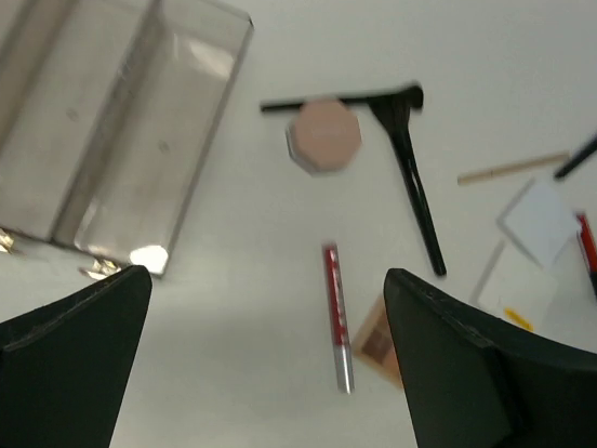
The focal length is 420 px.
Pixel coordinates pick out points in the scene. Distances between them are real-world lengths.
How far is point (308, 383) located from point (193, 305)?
123 mm

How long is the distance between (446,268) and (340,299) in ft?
0.40

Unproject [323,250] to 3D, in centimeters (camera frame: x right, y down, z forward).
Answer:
(2.3, 2.5, 39.5)

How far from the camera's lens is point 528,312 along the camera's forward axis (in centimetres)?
43.5

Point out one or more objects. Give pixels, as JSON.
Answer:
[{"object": "clear organizer tray", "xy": [104, 122]}]

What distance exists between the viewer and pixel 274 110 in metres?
0.40

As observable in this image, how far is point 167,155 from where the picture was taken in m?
0.37

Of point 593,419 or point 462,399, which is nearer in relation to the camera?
point 593,419

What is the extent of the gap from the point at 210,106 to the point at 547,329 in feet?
1.35

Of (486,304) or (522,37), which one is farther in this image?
(522,37)

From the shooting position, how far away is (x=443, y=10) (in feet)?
1.58

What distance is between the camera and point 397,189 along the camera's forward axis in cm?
42.7

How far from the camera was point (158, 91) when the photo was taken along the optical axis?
37.5 cm

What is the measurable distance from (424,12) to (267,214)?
296 mm

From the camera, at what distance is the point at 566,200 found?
485 mm

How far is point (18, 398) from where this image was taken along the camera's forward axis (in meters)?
0.07

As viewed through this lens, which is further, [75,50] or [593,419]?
[75,50]

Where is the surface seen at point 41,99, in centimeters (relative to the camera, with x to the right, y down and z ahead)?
(-21.6, -10.5, 34.5)
